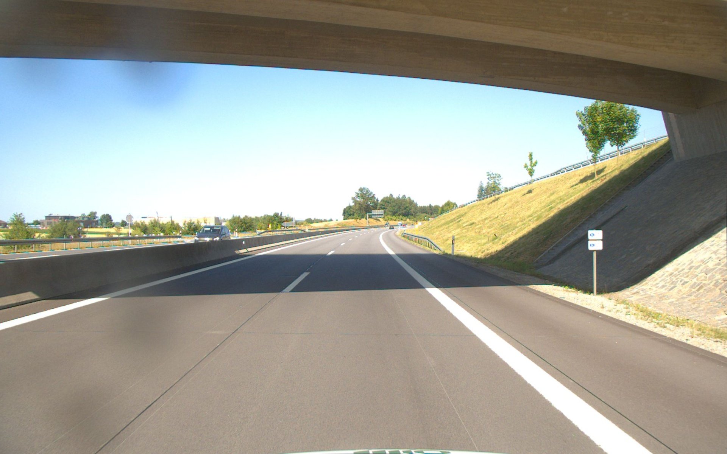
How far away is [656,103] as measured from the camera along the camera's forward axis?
87.9ft

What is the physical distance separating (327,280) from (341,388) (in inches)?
455

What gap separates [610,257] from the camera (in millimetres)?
22731

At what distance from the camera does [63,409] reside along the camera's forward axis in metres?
5.06

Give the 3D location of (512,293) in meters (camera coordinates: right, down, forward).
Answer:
(3.43, 1.59, 14.70)

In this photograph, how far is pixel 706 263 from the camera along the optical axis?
16.6m

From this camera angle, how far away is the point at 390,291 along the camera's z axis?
47.8 ft

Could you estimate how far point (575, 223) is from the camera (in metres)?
31.1

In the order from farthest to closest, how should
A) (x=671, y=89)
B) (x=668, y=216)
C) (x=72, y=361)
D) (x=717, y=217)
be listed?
(x=671, y=89) → (x=668, y=216) → (x=717, y=217) → (x=72, y=361)

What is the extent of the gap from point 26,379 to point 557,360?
5.71 m

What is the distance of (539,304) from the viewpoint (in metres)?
12.5

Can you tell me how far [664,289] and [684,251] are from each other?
2.22 metres

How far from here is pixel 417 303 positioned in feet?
40.2

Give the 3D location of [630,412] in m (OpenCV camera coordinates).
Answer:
(2.20, 1.52, 5.15)

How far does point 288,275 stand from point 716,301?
37.8 ft

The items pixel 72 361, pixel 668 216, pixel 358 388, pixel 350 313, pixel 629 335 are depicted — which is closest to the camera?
pixel 358 388

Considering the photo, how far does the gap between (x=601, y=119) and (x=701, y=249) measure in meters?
34.5

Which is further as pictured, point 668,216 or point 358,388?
point 668,216

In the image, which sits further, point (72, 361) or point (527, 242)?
point (527, 242)

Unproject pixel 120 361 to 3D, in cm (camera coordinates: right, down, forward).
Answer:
(-281, 149, 691)

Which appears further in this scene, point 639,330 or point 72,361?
point 639,330

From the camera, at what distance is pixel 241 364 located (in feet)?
22.2

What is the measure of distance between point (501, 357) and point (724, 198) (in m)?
16.7
